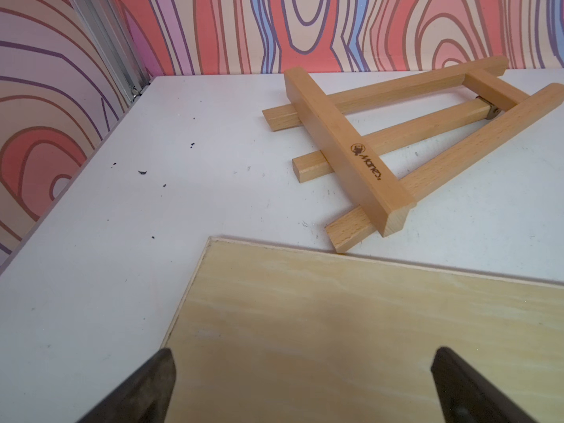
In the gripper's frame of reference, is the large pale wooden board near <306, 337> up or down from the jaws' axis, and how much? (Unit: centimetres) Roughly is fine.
Down 4 centimetres
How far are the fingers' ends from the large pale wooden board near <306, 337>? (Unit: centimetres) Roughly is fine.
~6 centimetres
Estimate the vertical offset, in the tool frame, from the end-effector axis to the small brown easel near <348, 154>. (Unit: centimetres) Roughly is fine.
Up 4 centimetres
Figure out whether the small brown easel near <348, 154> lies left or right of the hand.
Right
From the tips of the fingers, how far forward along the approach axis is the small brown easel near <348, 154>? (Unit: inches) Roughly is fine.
~5 inches
